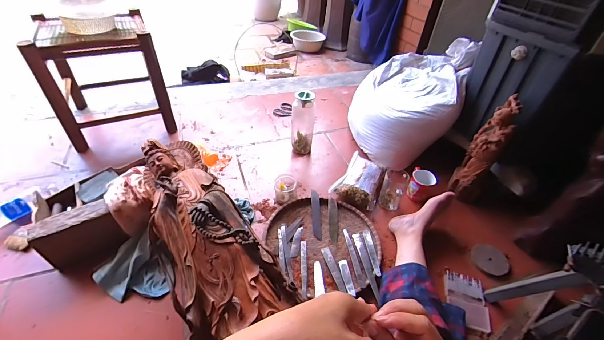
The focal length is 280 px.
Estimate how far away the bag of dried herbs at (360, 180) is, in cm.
101.0
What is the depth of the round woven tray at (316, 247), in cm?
84.0
